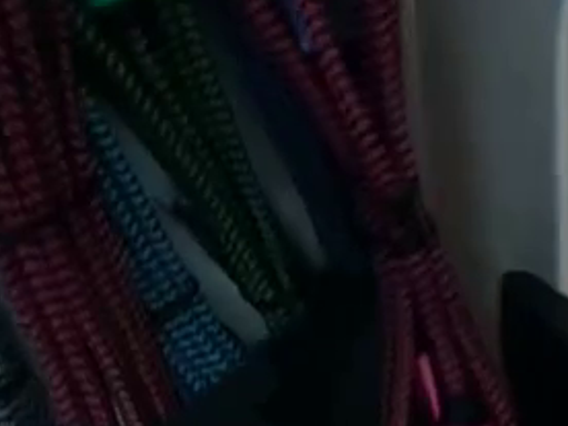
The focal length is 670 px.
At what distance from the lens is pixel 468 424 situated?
0.399 ft

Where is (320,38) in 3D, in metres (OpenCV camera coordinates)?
(0.006, -0.029, 0.111)

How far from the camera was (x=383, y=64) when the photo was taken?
0.376ft

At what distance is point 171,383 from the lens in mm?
132

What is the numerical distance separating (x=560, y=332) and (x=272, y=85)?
0.218 feet

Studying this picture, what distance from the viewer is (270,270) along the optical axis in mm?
133

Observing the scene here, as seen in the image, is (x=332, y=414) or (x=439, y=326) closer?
(x=332, y=414)

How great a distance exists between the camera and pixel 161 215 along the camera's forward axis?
5.24 inches

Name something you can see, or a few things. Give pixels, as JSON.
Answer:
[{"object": "magenta USB-C cable", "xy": [340, 83]}]

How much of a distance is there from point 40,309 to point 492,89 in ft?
0.329

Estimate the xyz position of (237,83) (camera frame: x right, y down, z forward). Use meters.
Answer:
(-0.008, -0.024, 0.127)

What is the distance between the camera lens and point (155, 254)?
13.0 centimetres

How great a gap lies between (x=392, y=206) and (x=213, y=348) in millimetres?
46

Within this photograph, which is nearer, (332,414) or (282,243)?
(332,414)

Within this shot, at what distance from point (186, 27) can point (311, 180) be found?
0.035 meters

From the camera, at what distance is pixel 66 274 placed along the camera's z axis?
12.0 centimetres

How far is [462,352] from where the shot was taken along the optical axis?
121 millimetres
